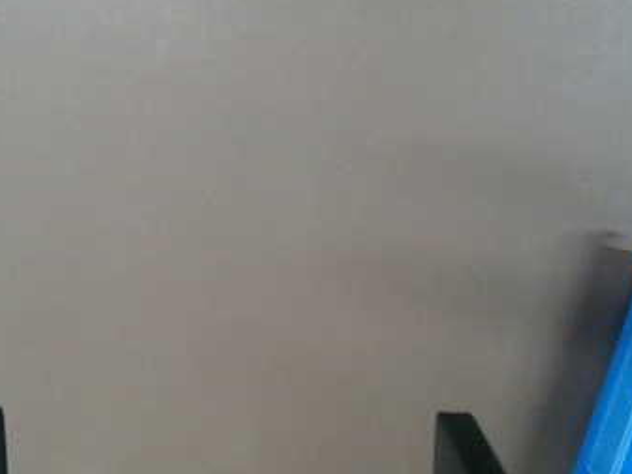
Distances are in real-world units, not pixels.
Question: how far point x=474, y=232 from point x=192, y=170
No need to be exact.
Answer: 24 cm

Question: distance point x=599, y=446 and point x=369, y=375
No need to be exact.
Answer: 19 cm

Question: What's the depth of point x=512, y=286 in this frame? No need to be exact.
Answer: 62 cm

